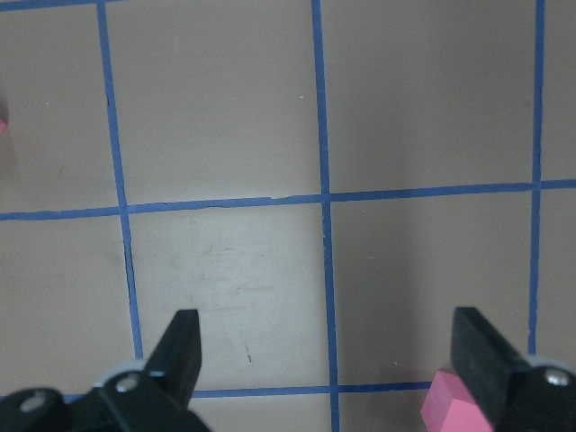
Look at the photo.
**Question:** Tell the distance of the fingers tips to the pink cube at pixel x=451, y=409. In inches, please.
**Answer:** Around 14.6 inches

